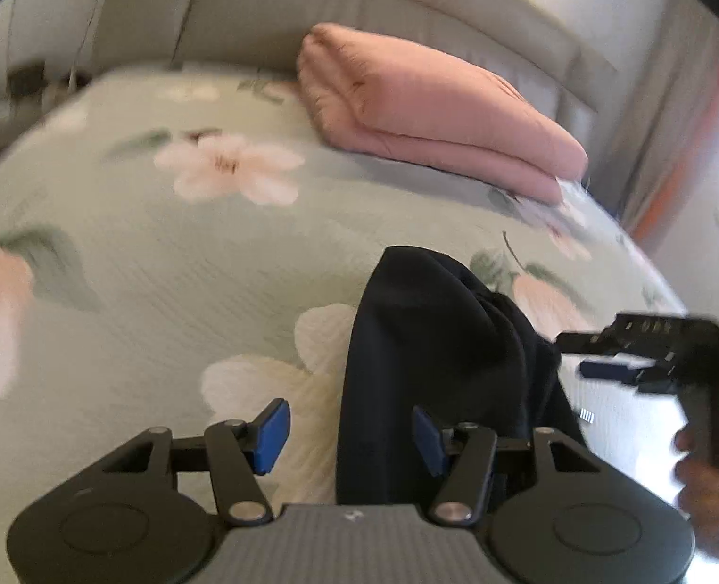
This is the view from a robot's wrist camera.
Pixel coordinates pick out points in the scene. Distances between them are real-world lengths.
Point <549, 321> lies at a distance from point <227, 168> of about four hundred fifty-two millimetres.
Point <227, 168> sits four hundred thirteen millimetres from the camera.
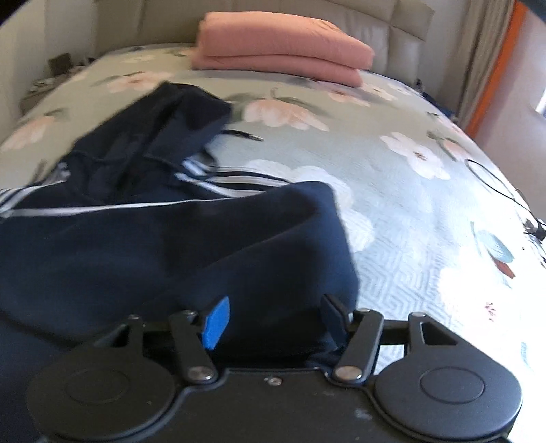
Point <69, 188> lies at a distance from point <183, 325> of about two hundred ninety-seven millimetres.
Point <334, 83> sits seven hundred eighty-three millimetres from the camera.
